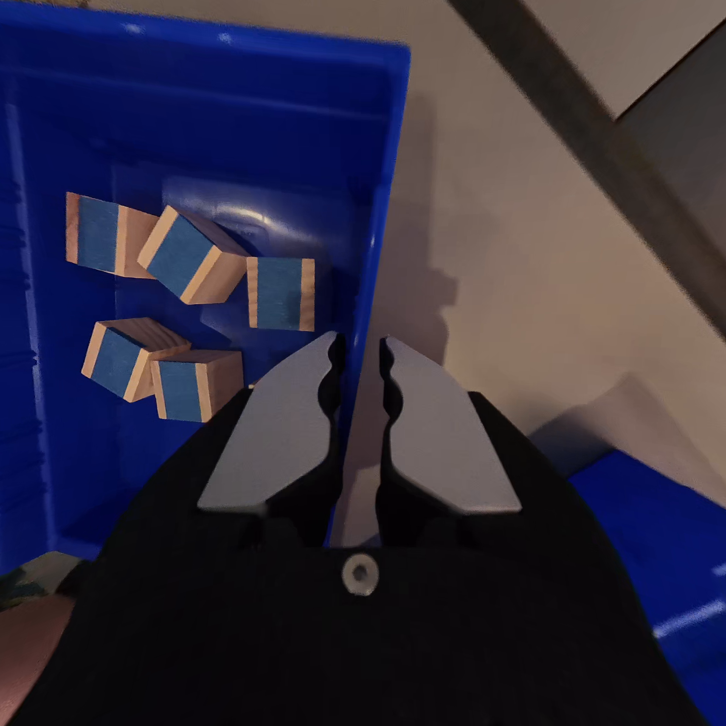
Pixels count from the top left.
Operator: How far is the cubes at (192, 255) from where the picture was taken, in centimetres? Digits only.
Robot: 17.0
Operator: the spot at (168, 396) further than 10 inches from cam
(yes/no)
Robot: no
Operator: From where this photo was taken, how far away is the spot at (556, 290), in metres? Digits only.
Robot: 0.186
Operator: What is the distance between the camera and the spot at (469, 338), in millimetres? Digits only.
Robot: 199
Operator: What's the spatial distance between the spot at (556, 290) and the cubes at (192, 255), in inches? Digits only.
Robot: 8.4
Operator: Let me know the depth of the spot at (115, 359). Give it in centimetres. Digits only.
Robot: 19.1
